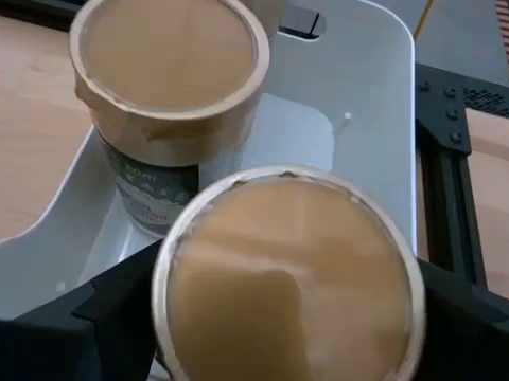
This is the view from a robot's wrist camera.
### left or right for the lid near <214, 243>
left

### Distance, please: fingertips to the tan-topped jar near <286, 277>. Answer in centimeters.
approximately 3.4 centimeters

